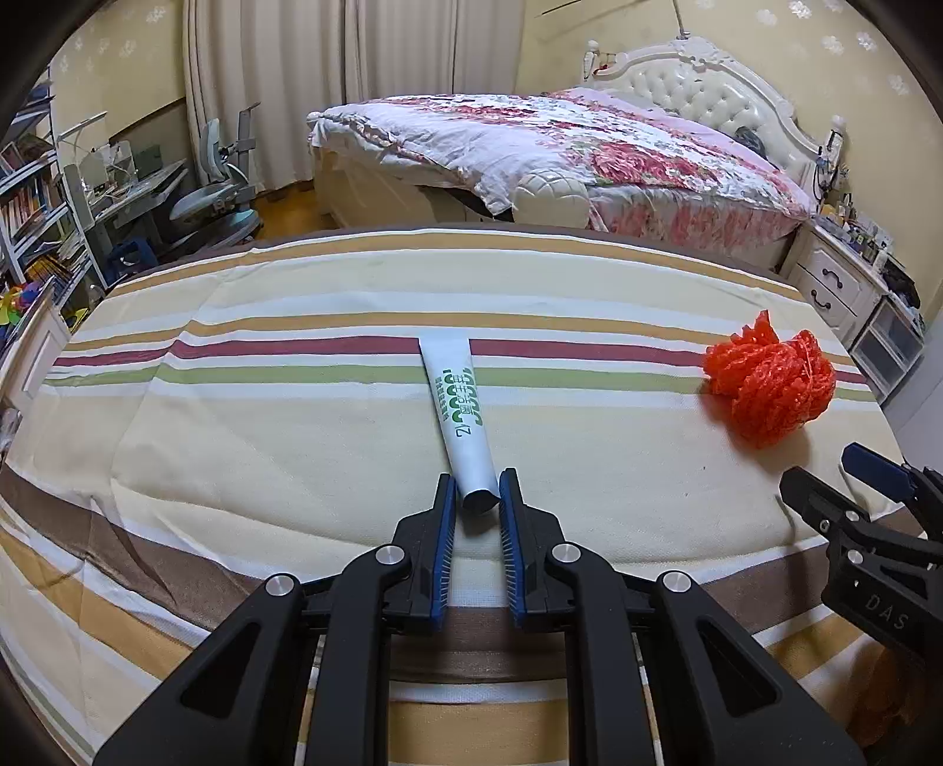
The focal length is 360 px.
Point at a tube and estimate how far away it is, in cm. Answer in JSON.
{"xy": [447, 355], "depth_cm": 16.4}
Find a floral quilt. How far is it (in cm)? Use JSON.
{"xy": [663, 177], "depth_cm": 50.8}
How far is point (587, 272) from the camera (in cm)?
22.7
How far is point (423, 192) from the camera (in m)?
0.59
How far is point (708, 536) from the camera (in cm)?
11.5
